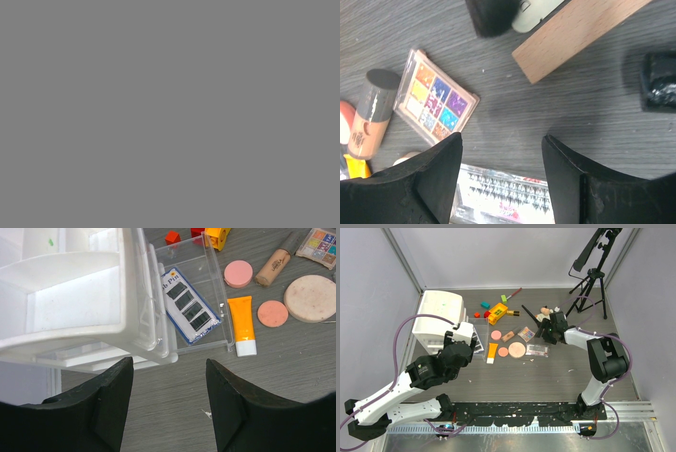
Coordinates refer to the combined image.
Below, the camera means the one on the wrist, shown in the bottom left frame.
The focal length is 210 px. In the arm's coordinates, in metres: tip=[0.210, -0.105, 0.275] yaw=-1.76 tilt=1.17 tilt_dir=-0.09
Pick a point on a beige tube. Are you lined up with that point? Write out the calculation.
Beige tube: at (273, 264)
Spot straight below the gripper: (203, 385)
Error right in the picture: about 0.143 m
Error up in the picture: about 0.215 m
Picture right, in the arm's axes = (cos(yaw), sin(yaw)) = (cos(-1.76), sin(-1.76)) = (-0.188, -0.982)
Picture up, in the arm's axes = (-sin(yaw), cos(yaw)) = (0.982, -0.188)
Move = error right * picture right + error up * picture up = 0.143 * (-0.188, -0.982) + 0.215 * (0.982, -0.188) = (0.184, -0.181) m
New position = tip + move = (0.210, -0.105) + (0.184, -0.181) = (0.394, -0.286) m
Length of the move = sqrt(0.184^2 + (-0.181)^2) = 0.258 m
Lined up (within 0.02 m)? 0.258 >= 0.02, so no
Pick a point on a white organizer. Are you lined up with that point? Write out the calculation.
White organizer: at (64, 293)
Spot straight below the gripper: (203, 385)
Error right in the picture: about -0.153 m
Error up in the picture: about 0.105 m
Picture right, in the arm's axes = (cos(yaw), sin(yaw)) = (cos(-1.76), sin(-1.76)) = (-0.188, -0.982)
Picture up, in the arm's axes = (-sin(yaw), cos(yaw)) = (0.982, -0.188)
Move = error right * picture right + error up * picture up = -0.153 * (-0.188, -0.982) + 0.105 * (0.982, -0.188) = (0.132, 0.131) m
New position = tip + move = (0.210, -0.105) + (0.132, 0.131) = (0.342, 0.026) m
Length of the move = sqrt(0.132^2 + 0.131^2) = 0.186 m
Lined up (within 0.02 m)? 0.186 >= 0.02, so no
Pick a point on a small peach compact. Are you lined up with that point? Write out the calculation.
Small peach compact: at (272, 313)
Spot straight below the gripper: (203, 385)
Error right in the picture: about 0.136 m
Error up in the picture: about 0.129 m
Picture right, in the arm's axes = (cos(yaw), sin(yaw)) = (cos(-1.76), sin(-1.76)) = (-0.188, -0.982)
Picture up, in the arm's axes = (-sin(yaw), cos(yaw)) = (0.982, -0.188)
Move = error right * picture right + error up * picture up = 0.136 * (-0.188, -0.982) + 0.129 * (0.982, -0.188) = (0.101, -0.158) m
New position = tip + move = (0.210, -0.105) + (0.101, -0.158) = (0.311, -0.263) m
Length of the move = sqrt(0.101^2 + (-0.158)^2) = 0.188 m
Lined up (within 0.02 m)? 0.188 >= 0.02, so no
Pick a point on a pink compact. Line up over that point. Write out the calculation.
Pink compact: at (238, 273)
Spot straight below the gripper: (203, 385)
Error right in the picture: about 0.081 m
Error up in the picture: about 0.216 m
Picture right, in the arm's axes = (cos(yaw), sin(yaw)) = (cos(-1.76), sin(-1.76)) = (-0.188, -0.982)
Picture up, in the arm's axes = (-sin(yaw), cos(yaw)) = (0.982, -0.188)
Move = error right * picture right + error up * picture up = 0.081 * (-0.188, -0.982) + 0.216 * (0.982, -0.188) = (0.197, -0.120) m
New position = tip + move = (0.210, -0.105) + (0.197, -0.120) = (0.407, -0.225) m
Length of the move = sqrt(0.197^2 + (-0.120)^2) = 0.231 m
Lined up to begin with (within 0.02 m)? 0.231 >= 0.02, so no
